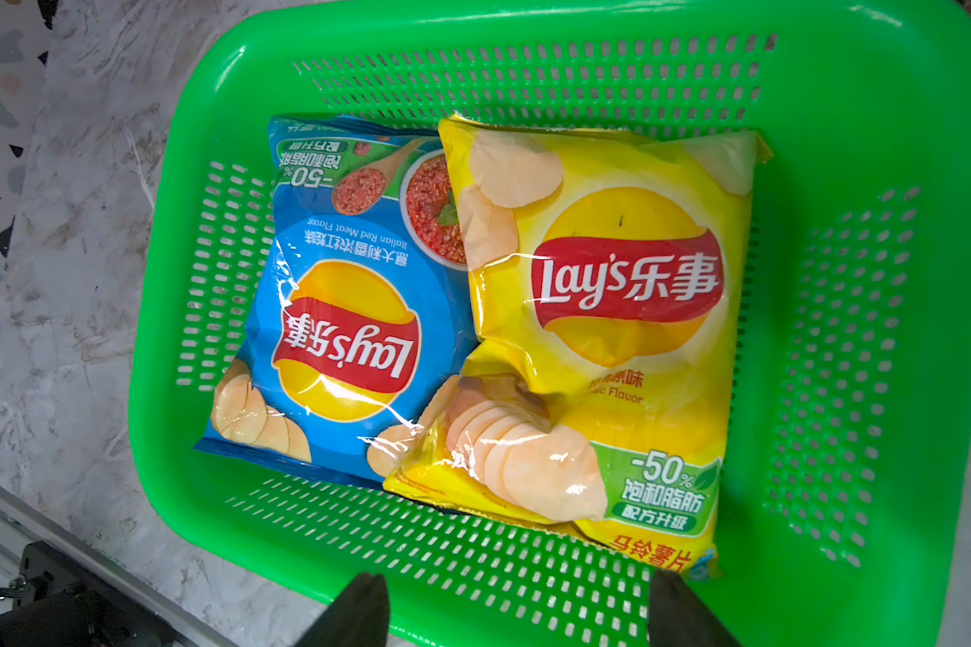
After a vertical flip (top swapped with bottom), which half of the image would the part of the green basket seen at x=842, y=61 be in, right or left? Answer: right
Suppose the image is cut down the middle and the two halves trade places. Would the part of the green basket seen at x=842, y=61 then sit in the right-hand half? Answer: no
